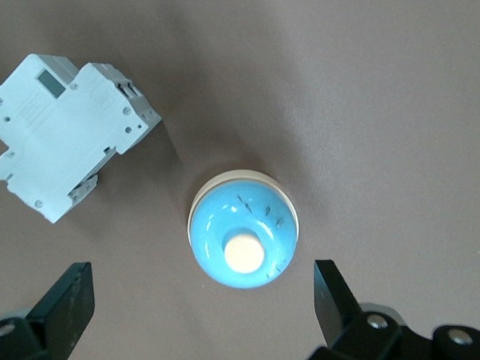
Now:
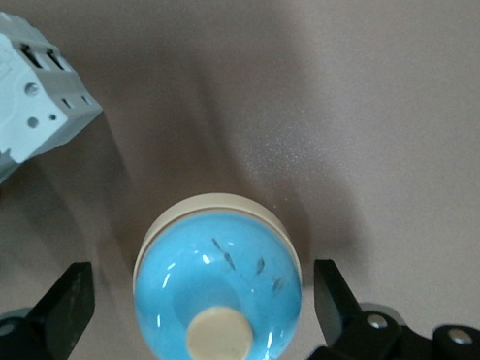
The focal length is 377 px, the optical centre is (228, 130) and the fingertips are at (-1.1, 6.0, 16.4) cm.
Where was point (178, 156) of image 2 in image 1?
[212, 146]
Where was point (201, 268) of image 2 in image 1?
[230, 213]
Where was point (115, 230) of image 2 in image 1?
[173, 197]
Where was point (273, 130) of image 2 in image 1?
[272, 122]
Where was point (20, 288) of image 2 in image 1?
[115, 237]
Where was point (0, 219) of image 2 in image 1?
[100, 193]
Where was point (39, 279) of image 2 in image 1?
[127, 231]
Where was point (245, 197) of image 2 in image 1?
[257, 171]
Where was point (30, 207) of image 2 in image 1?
[119, 183]
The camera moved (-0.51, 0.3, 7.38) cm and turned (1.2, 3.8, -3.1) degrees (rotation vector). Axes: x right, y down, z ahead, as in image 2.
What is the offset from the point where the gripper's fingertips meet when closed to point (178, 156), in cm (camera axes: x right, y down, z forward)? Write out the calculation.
In image 1: (212, 146)
Lens distortion: small
Corrected for the turn = (212, 146) rotated by (-1.2, -3.8, 3.1) degrees = (186, 152)
Parallax in x = 186 - 178 = 8 px, too small to triangulate
Depth by eye ~ 14.5 cm
Right of the camera = (x - centre x) * depth / focal length = (178 - 228) * 14.5 / 377 = -1.9 cm
Down from the camera = (y - centre y) * depth / focal length = (156 - 130) * 14.5 / 377 = 1.0 cm
From the fingertips = (right, down, depth) - fingertips = (-1.9, 1.0, 14.5) - (-1.1, 6.0, 16.4) = (-0.8, -5.0, -1.9) cm
Between the fingers? no
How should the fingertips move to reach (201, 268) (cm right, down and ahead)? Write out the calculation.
In image 1: (230, 213)
Lens distortion: small
Corrected for the turn = (230, 213) rotated by (-1.2, -3.8, 3.1) degrees = (200, 221)
Parallax in y = 221 - 268 = -47 px
Pixels from centre = 221 - 130 = 91 px
Depth = (focal length * move down - pixels from centre * move ahead) / parallax = (377 * 0.3 - 91 * 7.38) / (-47) = (113.1 - 671.58) / (-47) = -558.48 / (-47) = 11.9 cm
Right of the camera = (x - centre x) * depth / focal length = (201 - 228) * 11.9 / 377 = -0.9 cm
Down from the camera = (y - centre y) * depth / focal length = (268 - 130) * 11.9 / 377 = 4.4 cm
From the fingertips = (right, down, depth) - fingertips = (-0.9, 4.4, 11.9) - (-1.1, 6.0, 16.4) = (0.2, -1.6, -4.5) cm
Between the fingers? no
